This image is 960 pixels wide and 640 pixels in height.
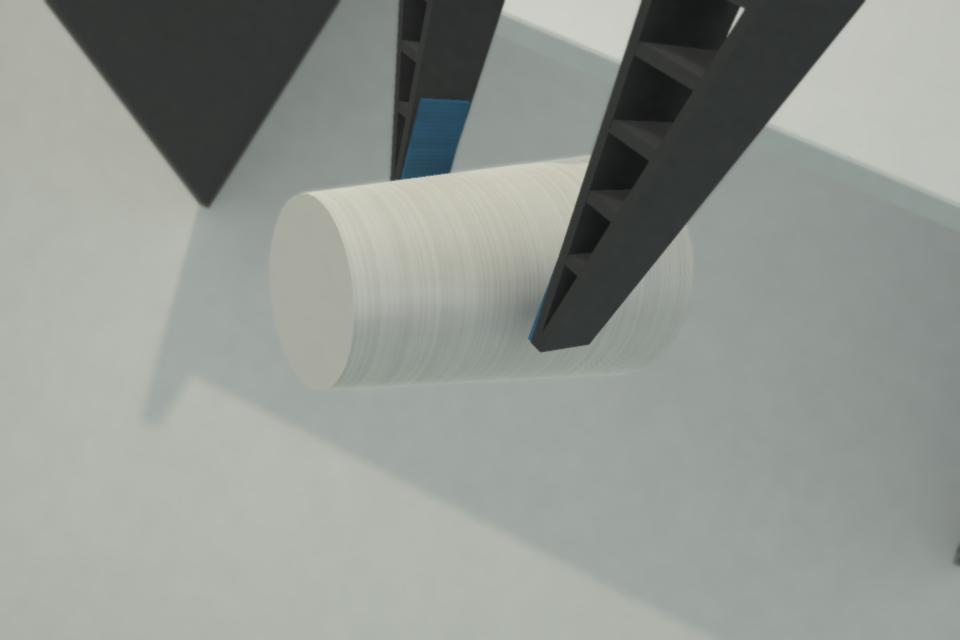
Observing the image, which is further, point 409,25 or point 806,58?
point 409,25

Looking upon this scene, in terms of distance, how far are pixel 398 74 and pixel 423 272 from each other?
0.075 metres

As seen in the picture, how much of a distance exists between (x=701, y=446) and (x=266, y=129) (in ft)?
3.071

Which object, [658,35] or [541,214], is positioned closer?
[658,35]

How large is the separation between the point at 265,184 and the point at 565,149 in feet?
1.759

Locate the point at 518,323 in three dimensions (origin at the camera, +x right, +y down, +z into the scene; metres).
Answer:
(0.010, 0.001, 0.219)

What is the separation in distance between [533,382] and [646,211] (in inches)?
48.64

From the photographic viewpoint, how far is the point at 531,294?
218 mm

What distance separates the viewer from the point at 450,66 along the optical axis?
0.241 metres

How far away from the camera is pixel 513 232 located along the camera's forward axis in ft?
0.712

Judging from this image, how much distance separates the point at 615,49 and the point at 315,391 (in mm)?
938

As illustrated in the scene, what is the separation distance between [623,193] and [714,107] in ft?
0.111

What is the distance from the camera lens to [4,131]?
154.0 cm

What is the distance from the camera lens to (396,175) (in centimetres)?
25.6

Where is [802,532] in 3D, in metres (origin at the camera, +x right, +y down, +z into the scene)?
(0.505, 0.333, 1.339)

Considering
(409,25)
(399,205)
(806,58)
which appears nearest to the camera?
(806,58)

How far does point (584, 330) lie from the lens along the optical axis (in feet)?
0.695

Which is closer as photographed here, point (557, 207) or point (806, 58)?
point (806, 58)

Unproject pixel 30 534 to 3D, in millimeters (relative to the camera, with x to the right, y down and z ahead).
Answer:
(-704, 336, 1339)

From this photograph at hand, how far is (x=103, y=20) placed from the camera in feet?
3.414

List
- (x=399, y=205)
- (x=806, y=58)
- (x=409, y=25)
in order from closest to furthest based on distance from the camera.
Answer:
1. (x=806, y=58)
2. (x=399, y=205)
3. (x=409, y=25)

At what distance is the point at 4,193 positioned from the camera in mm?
1505

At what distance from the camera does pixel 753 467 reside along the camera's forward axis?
1368 mm
